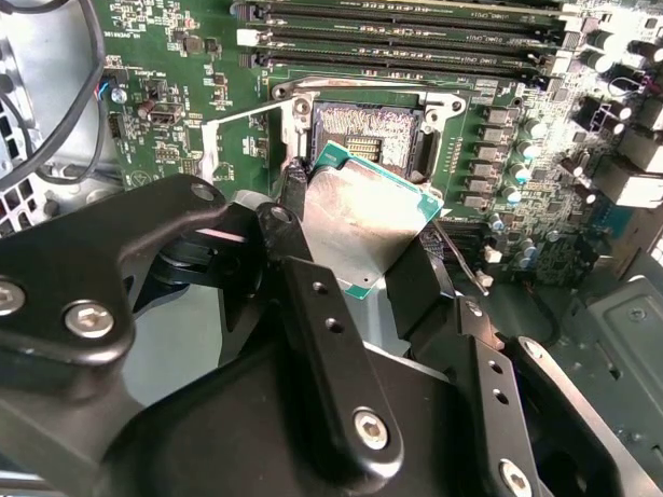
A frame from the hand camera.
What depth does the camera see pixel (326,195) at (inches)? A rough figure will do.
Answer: 5 inches, roughly.
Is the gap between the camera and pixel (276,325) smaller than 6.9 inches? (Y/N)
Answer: Y.
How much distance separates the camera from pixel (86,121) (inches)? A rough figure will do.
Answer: 10 inches or so.
